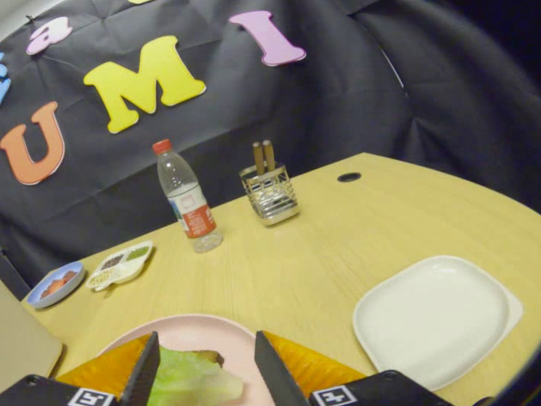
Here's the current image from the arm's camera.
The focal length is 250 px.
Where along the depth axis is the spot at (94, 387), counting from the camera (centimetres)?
5.1 centimetres
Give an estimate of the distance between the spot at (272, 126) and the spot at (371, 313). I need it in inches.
28.6 inches
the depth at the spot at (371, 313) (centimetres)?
18.7 centimetres
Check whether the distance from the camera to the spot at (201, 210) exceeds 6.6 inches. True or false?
True
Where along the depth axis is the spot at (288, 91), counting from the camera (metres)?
0.764 metres
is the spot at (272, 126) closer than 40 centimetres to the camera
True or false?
False
